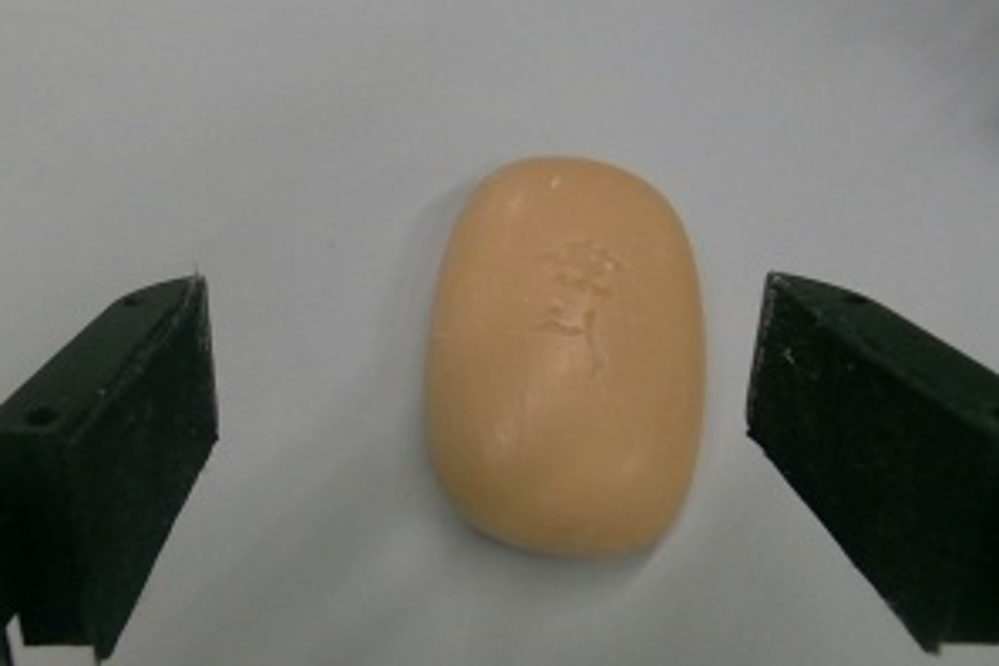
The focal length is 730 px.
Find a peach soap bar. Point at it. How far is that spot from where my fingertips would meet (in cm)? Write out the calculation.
Where the fingertips would meet: pixel (473, 317), depth ~ 11.2 cm
Peach soap bar: pixel (566, 354), depth ~ 14.1 cm
Ahead = object depth - fingertip depth = 14.1 - 11.2 = 2.9 cm
Right of the fingertips ~ 2.1 cm
Down from the fingertips ~ 0.9 cm
Total distance = sqrt(ahead**2 + right**2 + down**2) = sqrt(2.9**2 + 2.1**2 + 0.9**2) = 3.7 cm
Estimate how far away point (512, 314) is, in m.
0.147
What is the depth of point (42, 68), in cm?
21.2
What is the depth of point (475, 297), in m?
0.150
